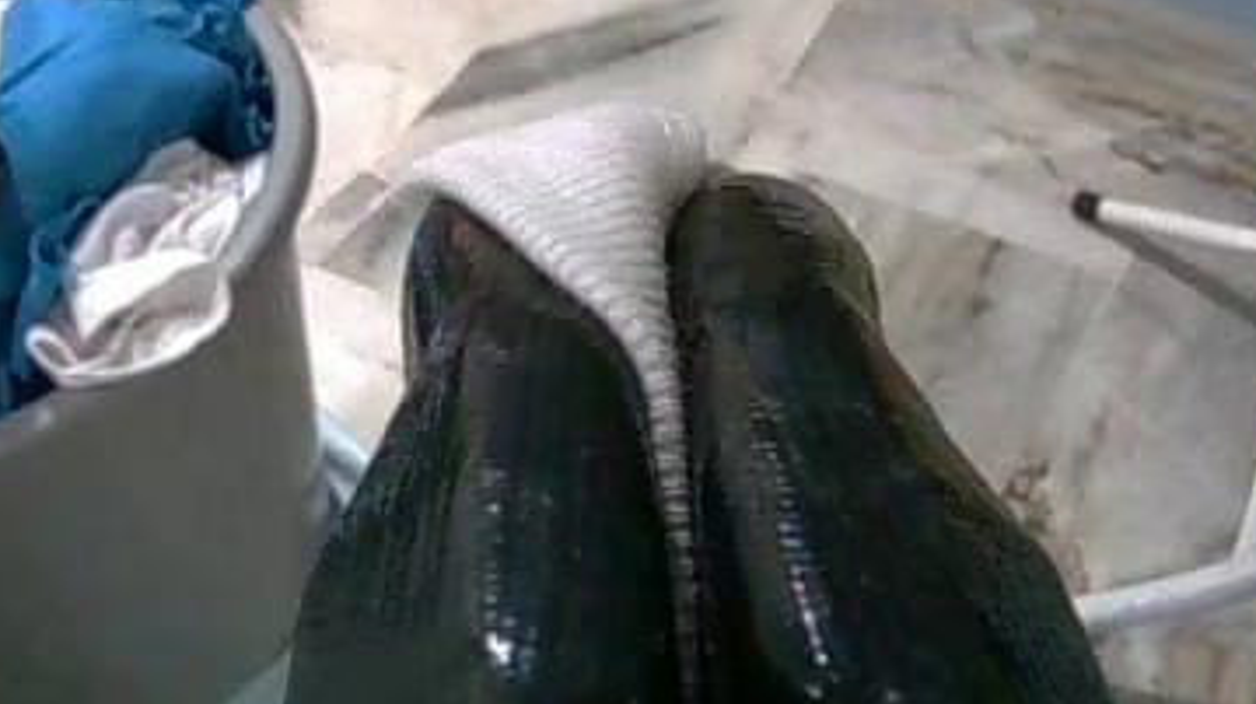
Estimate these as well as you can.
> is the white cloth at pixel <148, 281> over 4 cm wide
Yes
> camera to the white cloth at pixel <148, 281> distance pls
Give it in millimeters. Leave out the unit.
485
